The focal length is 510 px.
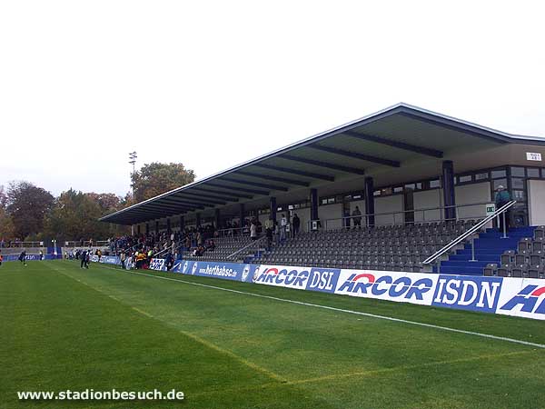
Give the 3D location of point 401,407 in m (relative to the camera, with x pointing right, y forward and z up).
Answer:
(1.39, 5.50, -2.20)

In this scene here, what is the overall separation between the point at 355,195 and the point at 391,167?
7878 millimetres

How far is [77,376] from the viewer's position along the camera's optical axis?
22.4ft

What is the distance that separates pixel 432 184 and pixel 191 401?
21771 mm

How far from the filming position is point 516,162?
853 inches

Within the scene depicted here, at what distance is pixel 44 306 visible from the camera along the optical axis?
15242mm

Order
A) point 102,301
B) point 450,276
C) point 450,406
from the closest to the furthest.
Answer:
point 450,406 → point 450,276 → point 102,301

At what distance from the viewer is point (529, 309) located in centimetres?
1155

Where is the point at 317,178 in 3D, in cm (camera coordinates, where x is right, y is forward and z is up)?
(249, 2808, 143)

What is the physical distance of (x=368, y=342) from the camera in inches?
359

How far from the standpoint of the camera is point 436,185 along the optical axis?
25062 millimetres

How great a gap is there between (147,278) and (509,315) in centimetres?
2033

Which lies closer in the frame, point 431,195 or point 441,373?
point 441,373

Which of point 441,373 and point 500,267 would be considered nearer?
point 441,373

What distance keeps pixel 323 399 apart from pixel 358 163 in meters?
18.7

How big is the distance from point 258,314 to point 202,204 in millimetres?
31859

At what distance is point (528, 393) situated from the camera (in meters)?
5.98

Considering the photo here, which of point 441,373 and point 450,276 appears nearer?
point 441,373

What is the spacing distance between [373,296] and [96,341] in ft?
30.8

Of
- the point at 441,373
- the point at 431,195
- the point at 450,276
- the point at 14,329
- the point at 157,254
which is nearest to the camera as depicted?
the point at 441,373

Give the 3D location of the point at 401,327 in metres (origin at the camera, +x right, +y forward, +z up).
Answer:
(2.71, 10.62, -2.57)

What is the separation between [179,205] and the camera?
46.2m

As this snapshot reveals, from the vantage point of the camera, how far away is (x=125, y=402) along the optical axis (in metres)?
5.75
